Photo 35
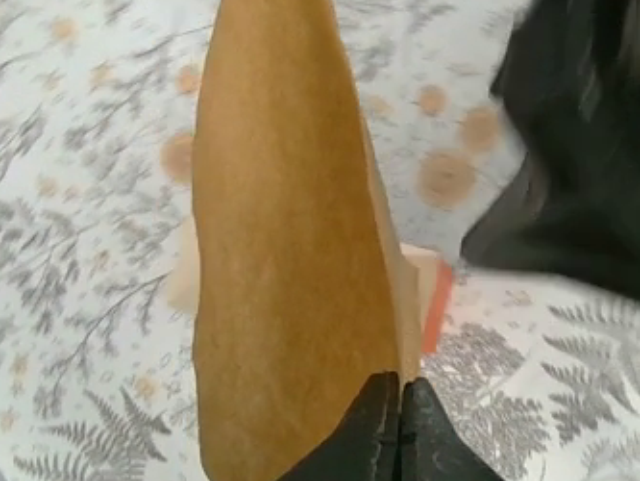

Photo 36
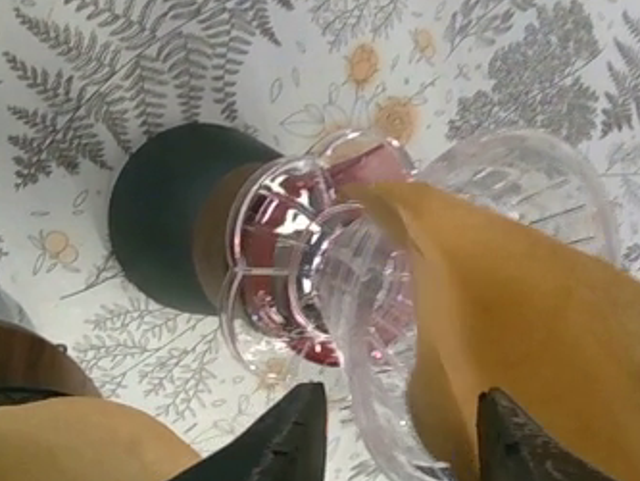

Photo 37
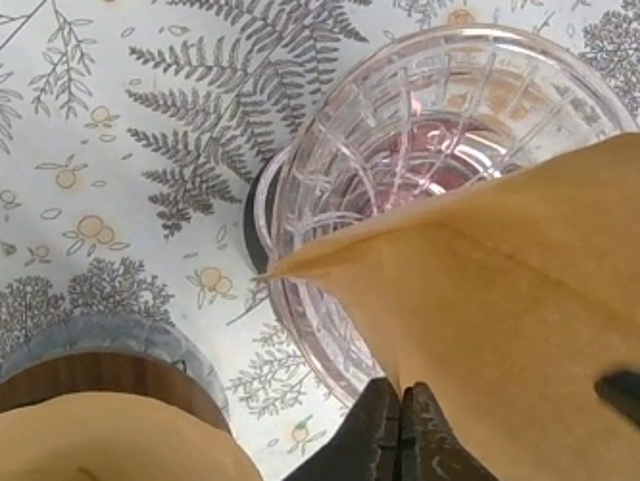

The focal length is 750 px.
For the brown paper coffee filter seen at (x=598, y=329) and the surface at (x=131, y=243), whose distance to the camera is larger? The surface at (x=131, y=243) is further away.
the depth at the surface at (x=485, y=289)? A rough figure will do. 0.16 meters from the camera.
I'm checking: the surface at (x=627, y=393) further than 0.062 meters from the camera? yes
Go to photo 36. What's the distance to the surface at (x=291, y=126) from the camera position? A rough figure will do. That's 0.40 meters.
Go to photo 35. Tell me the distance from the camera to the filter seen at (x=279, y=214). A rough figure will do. 0.15 meters or so.
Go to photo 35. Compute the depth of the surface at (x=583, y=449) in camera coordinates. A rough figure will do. Around 0.46 meters.
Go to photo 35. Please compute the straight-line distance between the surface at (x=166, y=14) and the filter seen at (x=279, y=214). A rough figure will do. That's roughly 0.46 meters.
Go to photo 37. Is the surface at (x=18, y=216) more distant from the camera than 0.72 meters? no
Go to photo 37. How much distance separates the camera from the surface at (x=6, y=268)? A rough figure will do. Around 0.36 meters.
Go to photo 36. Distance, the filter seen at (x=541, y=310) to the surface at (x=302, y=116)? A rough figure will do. It's about 0.27 meters.
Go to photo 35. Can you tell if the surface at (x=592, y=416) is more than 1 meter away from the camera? no
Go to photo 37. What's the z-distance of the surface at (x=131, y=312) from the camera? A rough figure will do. I'd estimate 0.37 meters.
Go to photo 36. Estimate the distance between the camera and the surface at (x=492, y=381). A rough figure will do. 0.15 meters.
